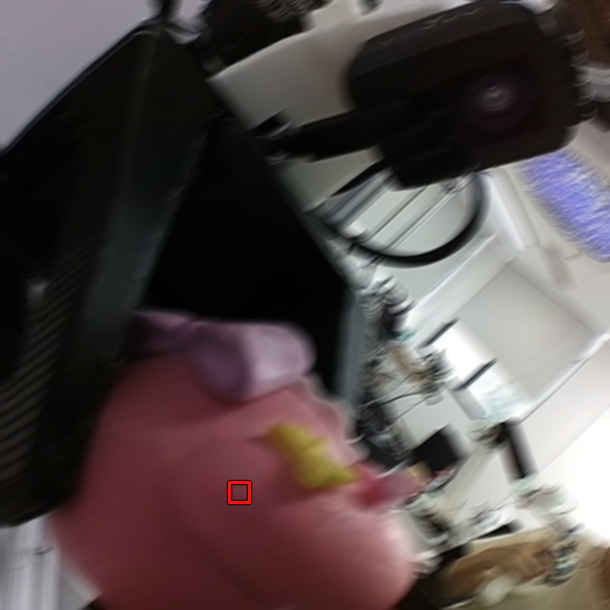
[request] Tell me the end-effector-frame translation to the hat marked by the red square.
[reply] 0.3 cm left, 4.7 cm up and 2.9 cm back in the gripper frame.
